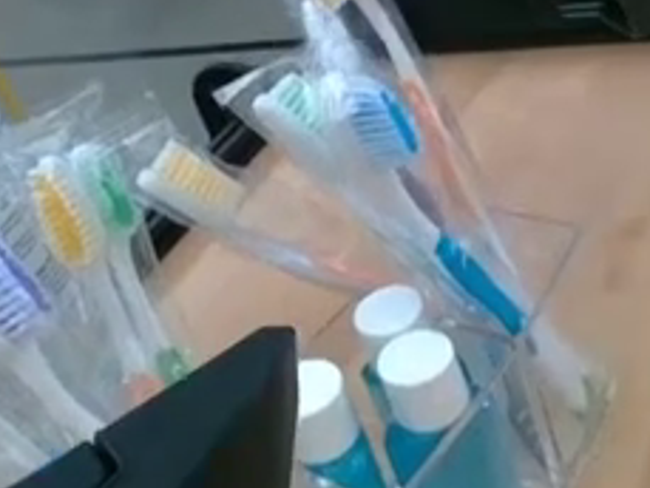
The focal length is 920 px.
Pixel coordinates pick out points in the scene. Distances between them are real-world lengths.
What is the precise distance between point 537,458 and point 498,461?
2.6cm

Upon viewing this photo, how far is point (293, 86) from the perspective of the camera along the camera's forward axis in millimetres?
236

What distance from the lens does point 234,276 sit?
504mm

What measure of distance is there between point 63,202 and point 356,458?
4.21 inches

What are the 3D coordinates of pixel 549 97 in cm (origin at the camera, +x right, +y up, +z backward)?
(13.6, 8.8, -54.2)

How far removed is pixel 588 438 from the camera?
33.4 centimetres

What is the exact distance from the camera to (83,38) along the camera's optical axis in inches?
144.79

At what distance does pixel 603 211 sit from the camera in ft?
1.445

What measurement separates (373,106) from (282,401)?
0.142m

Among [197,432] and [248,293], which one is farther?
[248,293]

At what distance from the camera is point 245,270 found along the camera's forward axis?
505 mm

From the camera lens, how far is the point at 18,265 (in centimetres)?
21.3

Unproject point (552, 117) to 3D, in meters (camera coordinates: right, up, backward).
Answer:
(0.133, 0.073, -0.523)

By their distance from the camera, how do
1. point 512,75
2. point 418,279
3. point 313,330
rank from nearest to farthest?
point 418,279 → point 313,330 → point 512,75

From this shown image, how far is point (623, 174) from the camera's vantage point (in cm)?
45.8

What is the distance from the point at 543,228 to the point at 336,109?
0.786ft

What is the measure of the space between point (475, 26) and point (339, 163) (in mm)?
126

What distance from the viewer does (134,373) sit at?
25.0 cm

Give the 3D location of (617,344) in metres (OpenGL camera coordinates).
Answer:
(0.119, -0.041, -0.368)

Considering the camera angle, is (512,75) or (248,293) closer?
(248,293)

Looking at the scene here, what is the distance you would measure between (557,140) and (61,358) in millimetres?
348

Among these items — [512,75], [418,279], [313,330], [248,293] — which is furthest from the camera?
[512,75]
